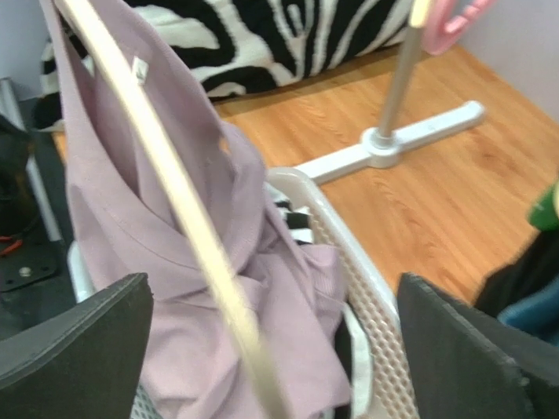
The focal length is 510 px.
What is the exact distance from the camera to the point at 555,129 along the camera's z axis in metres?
0.788

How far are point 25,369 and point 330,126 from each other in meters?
0.724

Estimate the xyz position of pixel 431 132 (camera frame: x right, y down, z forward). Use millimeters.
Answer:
(223, -113, 749)

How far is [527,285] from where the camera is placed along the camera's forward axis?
300mm

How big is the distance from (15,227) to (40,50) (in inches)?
13.95

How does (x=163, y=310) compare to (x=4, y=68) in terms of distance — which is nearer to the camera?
(x=163, y=310)

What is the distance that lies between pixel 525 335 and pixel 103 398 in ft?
0.284

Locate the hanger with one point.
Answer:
(180, 193)

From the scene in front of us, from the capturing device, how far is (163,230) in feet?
1.269

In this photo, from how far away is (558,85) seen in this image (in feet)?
2.559

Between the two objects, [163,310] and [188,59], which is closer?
[163,310]

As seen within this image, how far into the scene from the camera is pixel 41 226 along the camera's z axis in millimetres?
628

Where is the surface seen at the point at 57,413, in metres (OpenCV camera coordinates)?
(-0.038, 0.035, 0.085)

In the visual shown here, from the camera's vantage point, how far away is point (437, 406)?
111mm

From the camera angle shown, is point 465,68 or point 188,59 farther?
point 465,68

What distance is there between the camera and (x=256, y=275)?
45.1cm

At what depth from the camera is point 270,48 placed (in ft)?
2.418

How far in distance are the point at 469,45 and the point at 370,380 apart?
0.670m
